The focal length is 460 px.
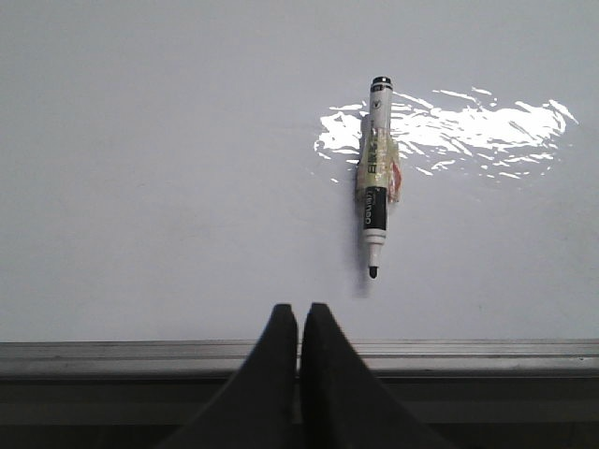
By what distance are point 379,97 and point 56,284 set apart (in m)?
0.24

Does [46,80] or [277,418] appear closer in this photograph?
[277,418]

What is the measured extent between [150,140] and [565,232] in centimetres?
29.3

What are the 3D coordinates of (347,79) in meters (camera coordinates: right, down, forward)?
(0.036, -0.095, 0.348)

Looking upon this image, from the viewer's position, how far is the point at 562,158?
1.089 feet

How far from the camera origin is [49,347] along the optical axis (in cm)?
28.1

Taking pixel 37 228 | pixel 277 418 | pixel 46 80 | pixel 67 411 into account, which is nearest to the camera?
pixel 277 418

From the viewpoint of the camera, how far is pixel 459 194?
32.0cm

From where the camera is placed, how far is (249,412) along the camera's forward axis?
0.07 metres

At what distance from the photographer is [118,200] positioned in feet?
1.02

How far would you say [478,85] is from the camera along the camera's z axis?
34.9 centimetres

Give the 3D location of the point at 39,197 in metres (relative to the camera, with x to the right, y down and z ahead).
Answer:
(-0.174, -0.005, 0.311)

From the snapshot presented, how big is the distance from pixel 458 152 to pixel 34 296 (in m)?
0.30

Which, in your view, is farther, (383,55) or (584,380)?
(383,55)

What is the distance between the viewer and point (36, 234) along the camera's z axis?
0.30 metres

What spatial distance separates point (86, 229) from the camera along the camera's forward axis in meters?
0.30

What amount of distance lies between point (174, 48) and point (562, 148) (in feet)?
0.97

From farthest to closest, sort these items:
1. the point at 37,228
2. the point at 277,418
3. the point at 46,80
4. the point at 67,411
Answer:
1. the point at 46,80
2. the point at 37,228
3. the point at 67,411
4. the point at 277,418

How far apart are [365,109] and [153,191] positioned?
0.16 meters

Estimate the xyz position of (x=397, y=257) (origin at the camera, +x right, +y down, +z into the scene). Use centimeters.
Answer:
(6.4, 3.4, 30.4)

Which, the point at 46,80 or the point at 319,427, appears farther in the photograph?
the point at 46,80

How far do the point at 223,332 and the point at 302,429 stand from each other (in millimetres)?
190

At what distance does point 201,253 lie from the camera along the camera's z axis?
11.88 inches
